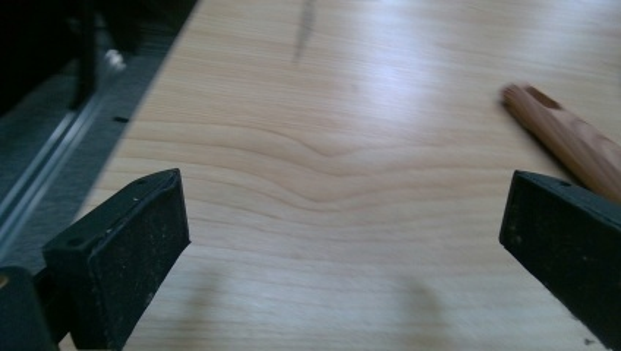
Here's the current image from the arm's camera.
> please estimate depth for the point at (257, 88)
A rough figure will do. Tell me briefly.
17 cm or so.
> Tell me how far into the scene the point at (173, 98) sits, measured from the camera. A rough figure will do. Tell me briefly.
Depth: 16 cm.
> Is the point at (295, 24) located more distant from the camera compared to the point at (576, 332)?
yes
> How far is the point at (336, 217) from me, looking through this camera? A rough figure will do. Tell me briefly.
Looks like 13 cm.
